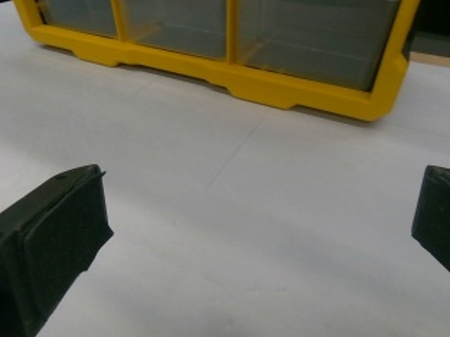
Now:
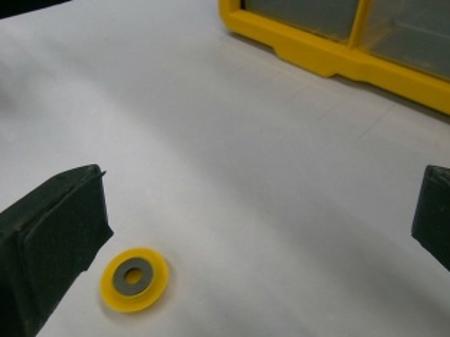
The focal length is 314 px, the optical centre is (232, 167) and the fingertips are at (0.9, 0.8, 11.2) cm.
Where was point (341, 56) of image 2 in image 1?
[114, 48]
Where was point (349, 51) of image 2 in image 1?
[121, 43]
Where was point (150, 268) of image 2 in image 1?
out of view
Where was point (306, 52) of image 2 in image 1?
[93, 49]
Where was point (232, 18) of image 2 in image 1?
[36, 31]
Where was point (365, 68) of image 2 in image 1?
[131, 53]
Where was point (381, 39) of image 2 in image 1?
[149, 34]
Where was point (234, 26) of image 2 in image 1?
[39, 38]
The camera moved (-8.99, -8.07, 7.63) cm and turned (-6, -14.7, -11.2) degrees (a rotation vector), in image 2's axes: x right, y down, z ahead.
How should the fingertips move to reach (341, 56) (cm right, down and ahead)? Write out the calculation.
Match in image 1: (114, 48)
Lens distortion: small
Corrected for the turn = (114, 48) rotated by (6, 14.7, 11.2) degrees = (224, 3)
Disparity in x = 224 − 341 = -117 px
Pixels from centre = 224 − 232 = -8 px
Depth = (focal length × move right − pixels from centre × move ahead) / disparity = (314 × (-8.99) − (-8) × 7.63) / (-117) = (-2822.86 − (-61.04)) / (-117) = -2761.82 / (-117) = 23.6 cm
Right of the camera = (x − centre x) × depth / focal length = (341 − 232) × 23.6 / 314 = 8.2 cm
Down from the camera = (y − centre y) × depth / focal length = (56 − 167) × 23.6 / 314 = -8.3 cm
Offset = (right, down, depth) − fingertips = (8.2, -8.3, 23.6) − (0.9, 0.8, 11.2) = (7.3, -9.1, 12.4) cm
Would the fingertips close on that exact spot? no
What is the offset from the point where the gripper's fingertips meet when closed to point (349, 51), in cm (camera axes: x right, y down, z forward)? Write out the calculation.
Match in image 1: (121, 43)
Lens distortion: small
Corrected for the turn = (121, 43) rotated by (6, 14.7, 11.2) degrees = (231, -2)
Disparity in x = 231 − 349 = -118 px
Pixels from centre = 231 − 232 = -1 px
Depth = (focal length × move right − pixels from centre × move ahead) / disparity = (314 × (-8.99) − (-1) × 7.63) / (-118) = (-2822.86 − (-7.63)) / (-118) = -2815.23 / (-118) = 23.9 cm
Right of the camera ≈ 9.0 cm
Down from the camera ≈ -8.9 cm
Offset = (right, down, depth) − fingertips = (9.0, -8.9, 23.9) − (0.9, 0.8, 11.2) = (8.1, -9.7, 12.7) cm
Would the fingertips close on that exact spot? no
